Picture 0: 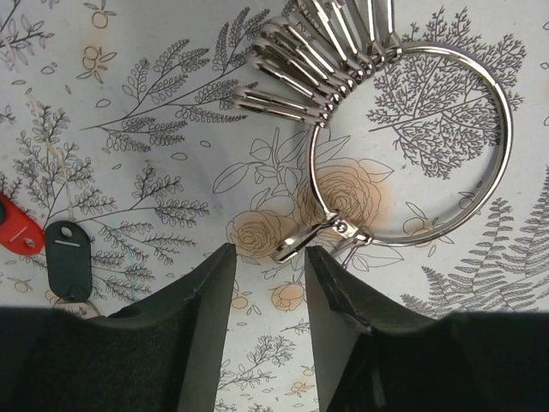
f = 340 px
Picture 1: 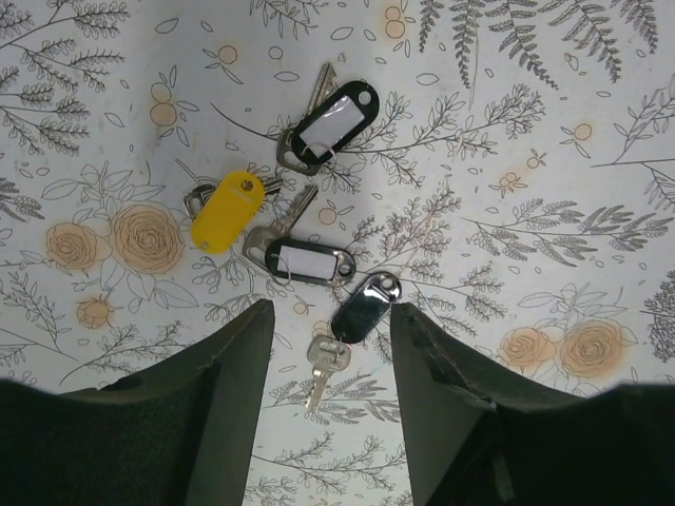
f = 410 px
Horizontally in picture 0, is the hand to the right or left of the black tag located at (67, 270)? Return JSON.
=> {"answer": "right"}
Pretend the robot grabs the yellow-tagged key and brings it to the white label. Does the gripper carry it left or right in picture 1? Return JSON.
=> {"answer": "right"}
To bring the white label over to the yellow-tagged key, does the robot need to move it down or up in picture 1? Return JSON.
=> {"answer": "down"}
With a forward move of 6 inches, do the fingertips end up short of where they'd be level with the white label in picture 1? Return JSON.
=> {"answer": false}
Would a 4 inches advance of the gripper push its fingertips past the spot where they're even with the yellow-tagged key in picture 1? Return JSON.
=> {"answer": true}
